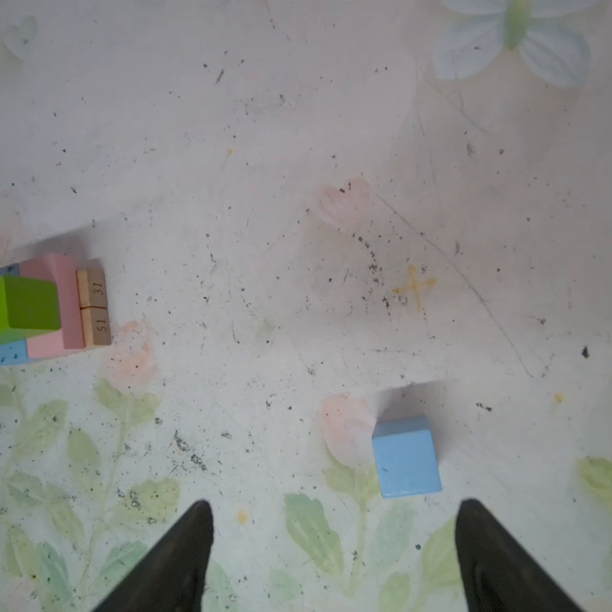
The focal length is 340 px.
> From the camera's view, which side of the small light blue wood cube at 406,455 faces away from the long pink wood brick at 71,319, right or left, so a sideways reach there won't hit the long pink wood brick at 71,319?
right
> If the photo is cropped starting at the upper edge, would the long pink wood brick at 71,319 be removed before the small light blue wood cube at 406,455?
yes
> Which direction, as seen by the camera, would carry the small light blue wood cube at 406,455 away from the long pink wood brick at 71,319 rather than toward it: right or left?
right
